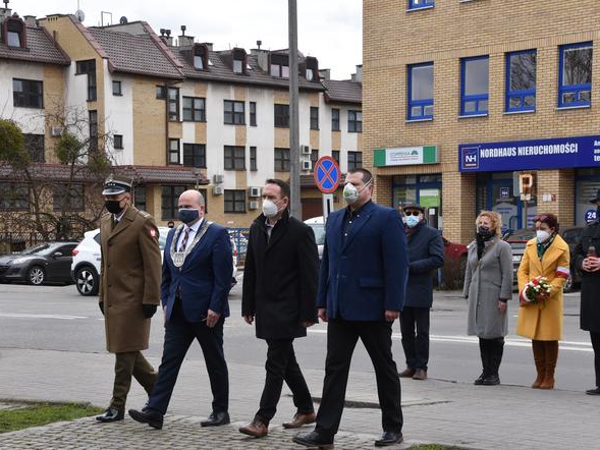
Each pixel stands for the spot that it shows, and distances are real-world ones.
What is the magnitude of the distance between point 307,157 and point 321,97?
204 inches

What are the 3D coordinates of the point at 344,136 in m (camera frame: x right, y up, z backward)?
(3.06, 6.01, -76.30)

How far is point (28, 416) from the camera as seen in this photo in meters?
9.00

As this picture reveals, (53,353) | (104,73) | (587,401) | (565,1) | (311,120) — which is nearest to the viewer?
(587,401)

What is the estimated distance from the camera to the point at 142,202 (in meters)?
63.3

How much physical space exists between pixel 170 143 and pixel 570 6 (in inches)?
1546

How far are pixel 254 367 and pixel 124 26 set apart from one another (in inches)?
2381

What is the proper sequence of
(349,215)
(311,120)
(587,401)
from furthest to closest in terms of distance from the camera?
(311,120)
(587,401)
(349,215)

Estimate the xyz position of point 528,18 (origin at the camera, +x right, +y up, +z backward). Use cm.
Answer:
(624, 565, -3069)

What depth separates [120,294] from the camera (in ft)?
28.5

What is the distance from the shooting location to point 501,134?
103 ft

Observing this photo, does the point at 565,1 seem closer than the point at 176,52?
Yes

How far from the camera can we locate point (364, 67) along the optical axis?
34529mm

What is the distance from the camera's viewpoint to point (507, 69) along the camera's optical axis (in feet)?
103

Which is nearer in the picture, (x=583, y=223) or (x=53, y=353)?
(x=53, y=353)

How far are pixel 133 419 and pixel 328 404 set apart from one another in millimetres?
1825

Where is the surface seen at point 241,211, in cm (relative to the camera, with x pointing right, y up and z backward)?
(-359, 85, -6902)

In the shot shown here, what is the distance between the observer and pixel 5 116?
60.8 m

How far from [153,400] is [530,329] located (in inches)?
169

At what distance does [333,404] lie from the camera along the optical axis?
7.61 m

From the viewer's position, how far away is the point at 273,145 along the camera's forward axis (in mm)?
71296

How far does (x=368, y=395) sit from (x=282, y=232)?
2.36 m
